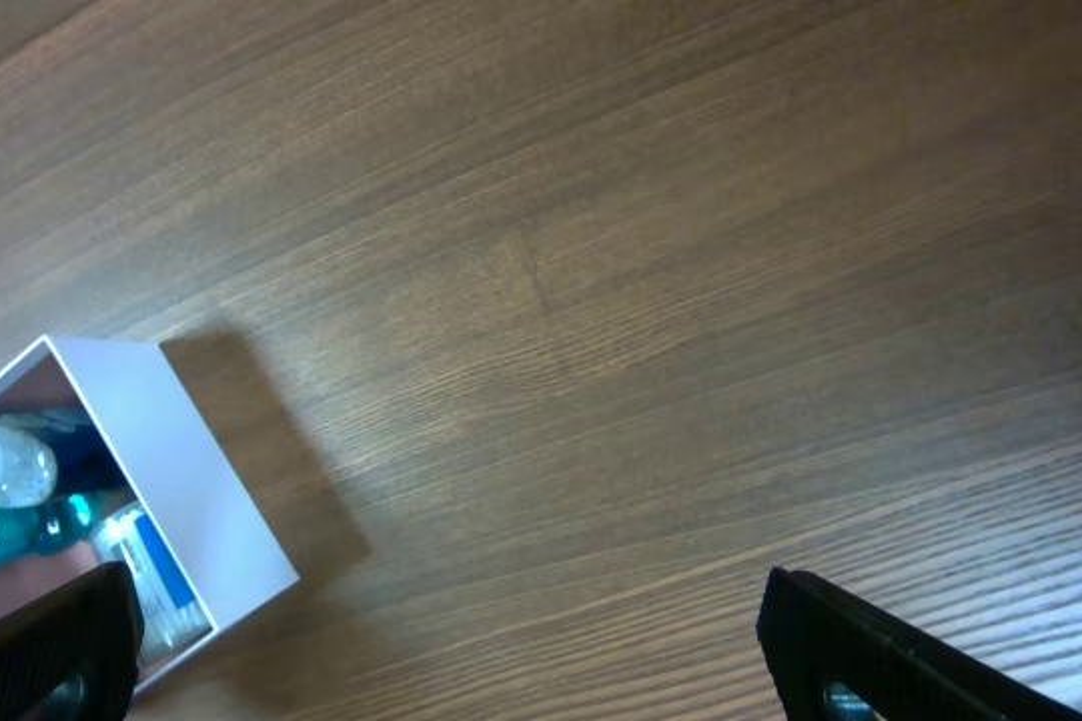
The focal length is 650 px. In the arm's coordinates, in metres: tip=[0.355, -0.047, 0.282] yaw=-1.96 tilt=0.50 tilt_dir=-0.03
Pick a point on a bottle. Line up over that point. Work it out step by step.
Bottle: pixel (21, 459)
Going straight down, the gripper lands at: (563, 437)
Offset right in the image ≈ -0.292 m
Offset up in the image ≈ -0.013 m
Image right, in the arm's axes = (cos(yaw), sin(yaw)) = (cos(-1.96), sin(-1.96)) = (-0.379, -0.925)
Image up, in the arm's axes = (-sin(yaw), cos(yaw)) = (0.925, -0.379)
Move = offset right × image right + offset up × image up = -0.292 × (-0.379, -0.925) + (-0.013) × (0.925, -0.379) = (0.099, 0.275) m
Target = tip + move = (0.355, -0.047) + (0.099, 0.275) = (0.454, 0.228) m
Distance to move = √(0.099² + 0.275²) = 0.292 m
Lined up already (within 0.02 m)? 0.292 ≥ 0.02, so no
